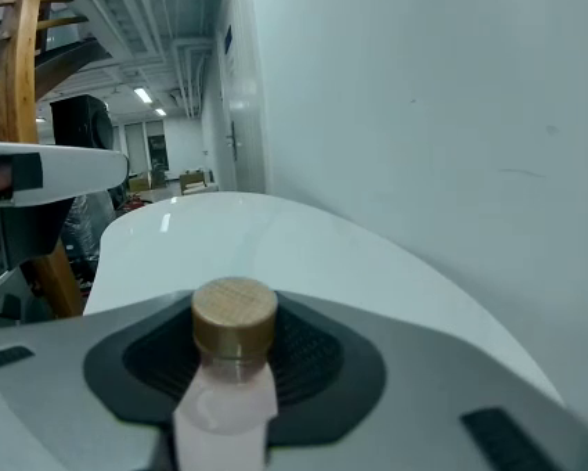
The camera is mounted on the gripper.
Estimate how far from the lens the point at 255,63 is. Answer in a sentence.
The depth is 65 cm.
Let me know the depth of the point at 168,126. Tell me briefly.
Maybe 246 cm.
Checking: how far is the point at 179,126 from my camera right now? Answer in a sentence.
The point at 179,126 sits about 252 cm away.
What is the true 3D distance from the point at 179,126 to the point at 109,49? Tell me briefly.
Looks like 169 cm.
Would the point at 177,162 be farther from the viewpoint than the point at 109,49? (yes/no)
Yes.
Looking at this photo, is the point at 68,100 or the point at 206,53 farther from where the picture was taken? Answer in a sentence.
That would be the point at 206,53.
